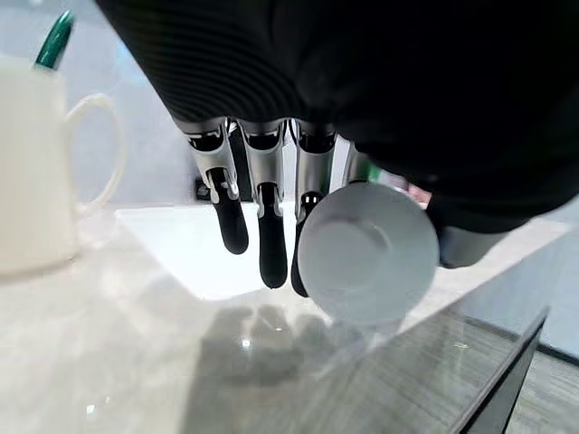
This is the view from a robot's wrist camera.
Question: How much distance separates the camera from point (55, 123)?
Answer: 0.217 metres

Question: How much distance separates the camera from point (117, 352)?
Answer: 0.138 metres

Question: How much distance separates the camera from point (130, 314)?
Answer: 0.169 metres

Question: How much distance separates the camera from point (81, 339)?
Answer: 0.145 metres

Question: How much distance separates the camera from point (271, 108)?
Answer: 0.077 metres

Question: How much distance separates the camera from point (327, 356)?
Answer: 0.156 metres

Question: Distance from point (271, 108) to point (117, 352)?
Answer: 0.137 metres

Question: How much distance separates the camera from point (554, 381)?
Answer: 1.109 metres

